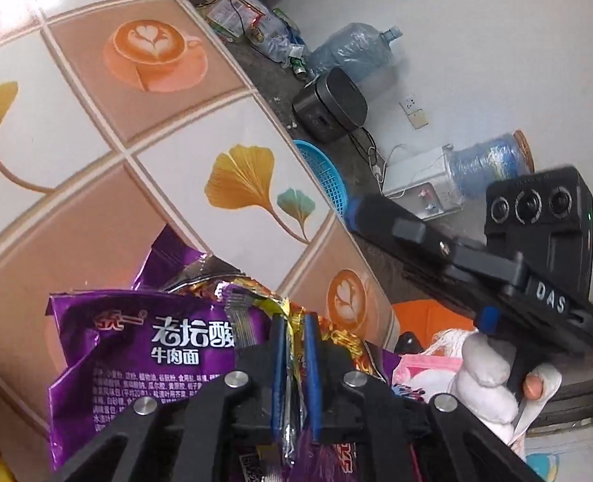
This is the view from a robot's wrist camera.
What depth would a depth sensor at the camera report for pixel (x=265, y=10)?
About 0.93 m
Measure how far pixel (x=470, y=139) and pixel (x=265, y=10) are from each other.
About 1.15 m
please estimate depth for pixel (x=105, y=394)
About 0.07 m
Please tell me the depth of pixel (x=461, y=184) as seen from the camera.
About 1.20 m
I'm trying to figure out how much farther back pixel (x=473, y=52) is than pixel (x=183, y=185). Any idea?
About 0.84 m
